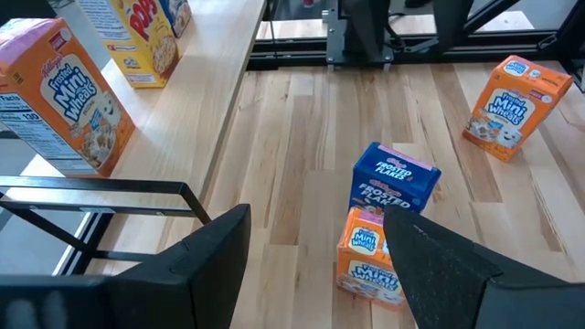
[INFO] the yellow cereal box @ (131, 23) up/down from approach axis (gripper frame): 9.1 cm up.
[INFO] gripper tip distance to the orange cereal box @ (525, 90): 37.4 cm.
[INFO] the blue cereal box @ (395, 179) left-right relation to gripper: Right.
[INFO] gripper lateral delta to the yellow cereal box @ (131, 23): 17.8 cm to the left.
[INFO] the yellow cereal box @ (131, 23) depth estimate: 30.0 cm.
[INFO] gripper approach distance the blue cereal box @ (395, 179): 16.1 cm.
